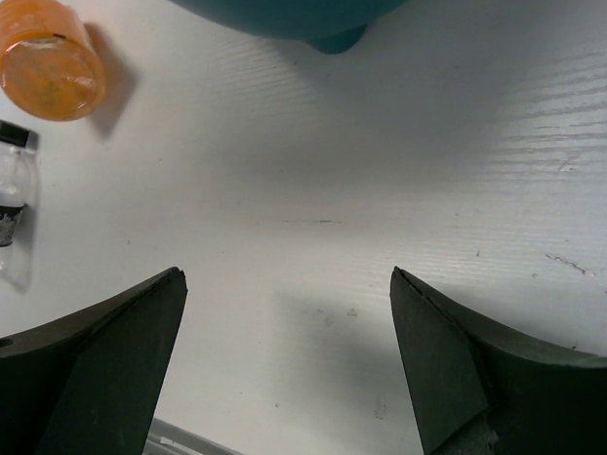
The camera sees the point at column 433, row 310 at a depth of 10.0 cm.
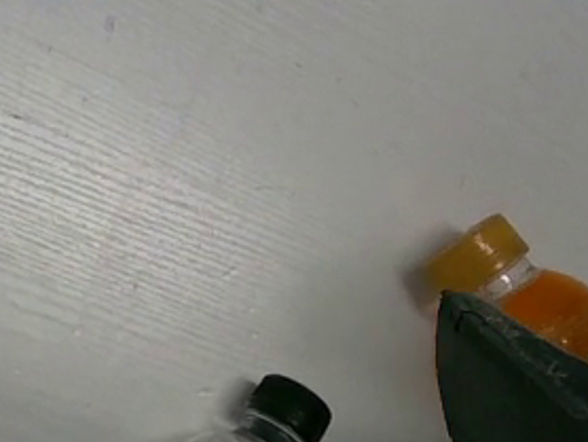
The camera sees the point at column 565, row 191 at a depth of 39.5 cm.
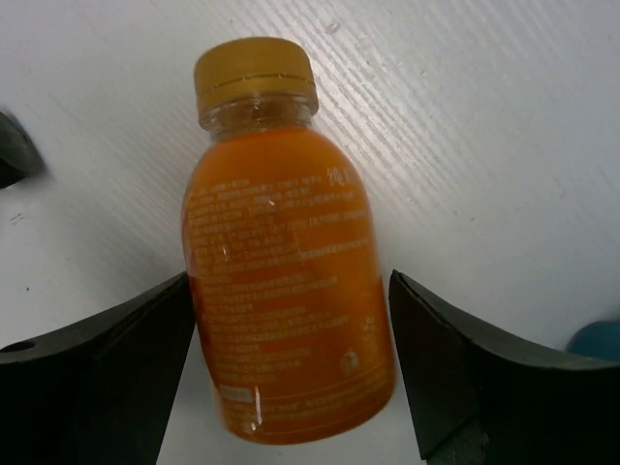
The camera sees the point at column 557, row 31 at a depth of 14.8 cm.
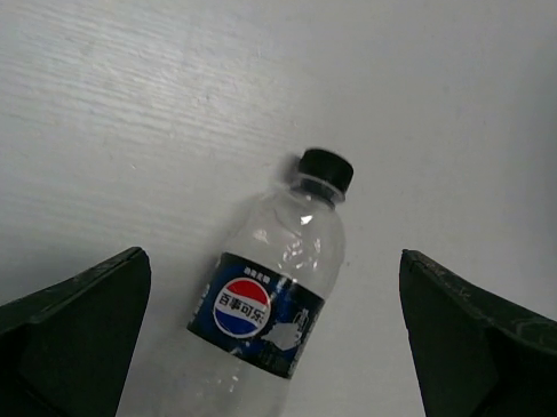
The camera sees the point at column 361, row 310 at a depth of 28.2 cm.
